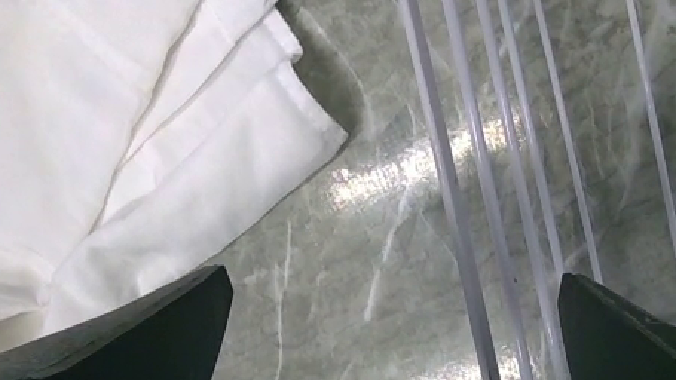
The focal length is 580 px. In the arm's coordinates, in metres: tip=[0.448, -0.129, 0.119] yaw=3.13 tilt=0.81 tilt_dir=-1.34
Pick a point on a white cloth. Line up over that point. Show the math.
White cloth: pixel (95, 177)
Where the gripper would land: (463, 234)
Offset right in the image ≈ -0.176 m
Offset up in the image ≈ 0.022 m
Image right, in the arm's axes = (cos(yaw), sin(yaw)) = (cos(3.13), sin(3.13)) = (-1.000, 0.012)
Image up, in the arm's axes = (-sin(yaw), cos(yaw)) = (-0.012, -1.000)
Move = offset right × image right + offset up × image up = -0.176 × (-1.000, 0.012) + 0.022 × (-0.012, -1.000) = (0.176, -0.024) m
Goal = tip + move = (0.448, -0.129) + (0.176, -0.024) = (0.624, -0.153) m
Length of the move = √(0.176² + (-0.024)²) = 0.178 m
Lined up already (within 0.02 m)? 0.178 ≥ 0.02, so no
